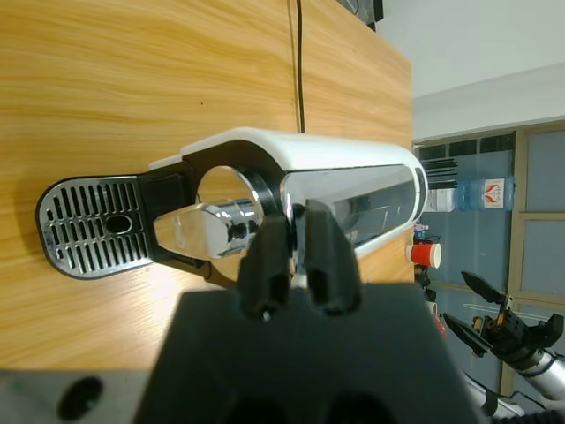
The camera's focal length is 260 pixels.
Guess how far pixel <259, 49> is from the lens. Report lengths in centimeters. 37.0 centimeters
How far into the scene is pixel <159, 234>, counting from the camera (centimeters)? 14.7 centimeters
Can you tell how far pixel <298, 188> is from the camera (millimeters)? 129 millimeters
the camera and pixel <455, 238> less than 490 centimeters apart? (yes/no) Yes
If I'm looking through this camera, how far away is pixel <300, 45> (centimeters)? 43.0 centimeters
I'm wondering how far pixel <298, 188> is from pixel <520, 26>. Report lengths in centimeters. 187.6 centimeters
